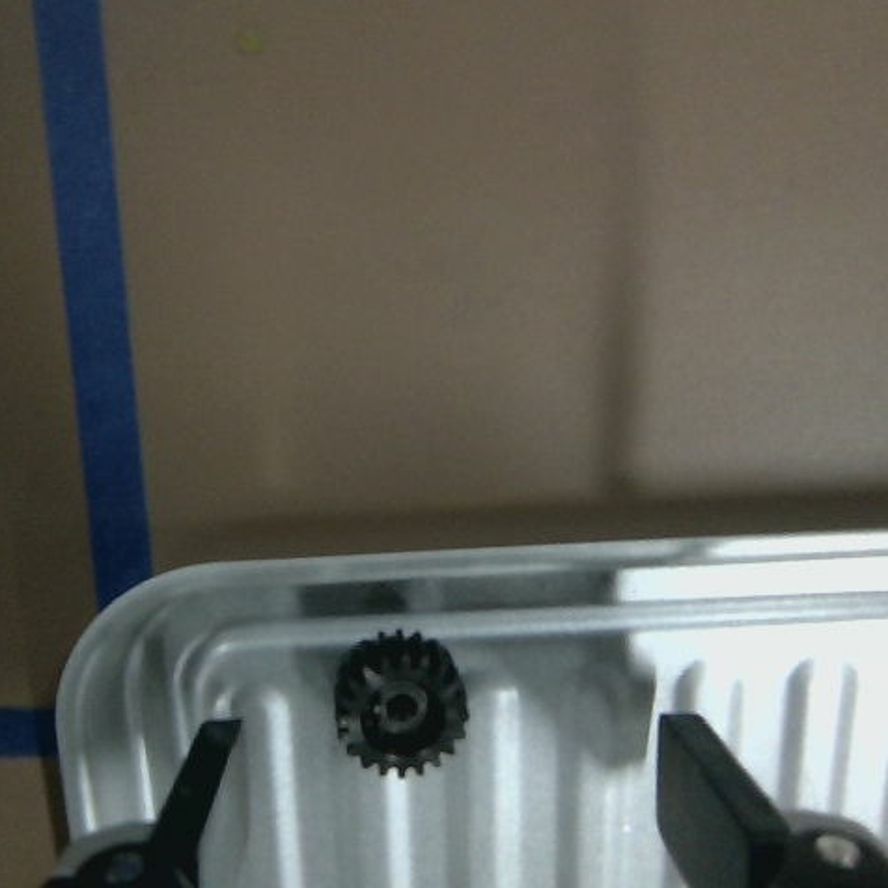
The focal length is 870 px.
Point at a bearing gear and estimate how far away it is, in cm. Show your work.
Pixel: (400, 687)
Endpoints: (393, 635), (408, 769)
Size in the image = √((408 − 393)² + (769 − 635)²) = 135 px
True size ≈ 2.1 cm
Distance = focal length × true size ÷ size in the image = 870 × 2.1 ÷ 135 = 13.5 cm
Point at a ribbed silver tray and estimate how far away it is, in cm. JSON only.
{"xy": [821, 650], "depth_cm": 15.1}
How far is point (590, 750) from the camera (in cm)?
15.5
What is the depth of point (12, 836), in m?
0.16
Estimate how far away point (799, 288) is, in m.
0.14
